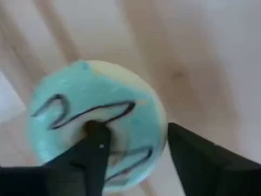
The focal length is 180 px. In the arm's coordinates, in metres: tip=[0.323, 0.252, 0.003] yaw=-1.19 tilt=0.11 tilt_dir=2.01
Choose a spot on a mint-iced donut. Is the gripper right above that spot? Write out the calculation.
Mint-iced donut: pixel (94, 101)
Where the gripper would land: (138, 129)
Gap right in the picture: about -0.021 m
Gap up in the picture: about 0.027 m
Picture right, in the arm's axes = (cos(yaw), sin(yaw)) = (cos(-1.19), sin(-1.19)) = (0.372, -0.928)
Picture up, in the arm's axes = (-sin(yaw), cos(yaw)) = (0.928, 0.372)
Move = gap right * picture right + gap up * picture up = -0.021 * (0.372, -0.928) + 0.027 * (0.928, 0.372) = (0.017, 0.030) m
Target = tip + move = (0.323, 0.252) + (0.017, 0.030) = (0.340, 0.282) m
Length of the move = sqrt(0.017^2 + 0.030^2) = 0.034 m
Lined up (within 0.02 m)? 0.034 >= 0.02, so no
